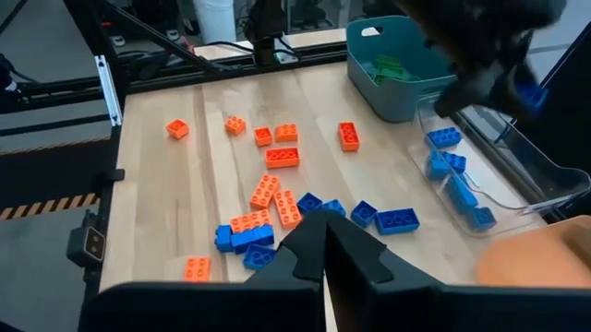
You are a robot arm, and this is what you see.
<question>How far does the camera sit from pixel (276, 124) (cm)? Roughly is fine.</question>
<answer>Looks like 66 centimetres.</answer>
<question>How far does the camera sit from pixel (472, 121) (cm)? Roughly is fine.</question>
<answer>Looks like 64 centimetres.</answer>
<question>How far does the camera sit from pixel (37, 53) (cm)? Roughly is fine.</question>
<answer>Looks like 242 centimetres.</answer>
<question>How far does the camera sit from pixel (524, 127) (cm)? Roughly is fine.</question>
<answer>Looks like 159 centimetres.</answer>
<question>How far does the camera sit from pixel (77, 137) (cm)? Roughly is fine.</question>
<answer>Looks like 179 centimetres.</answer>
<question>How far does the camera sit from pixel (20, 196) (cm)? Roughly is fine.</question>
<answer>Looks like 150 centimetres.</answer>
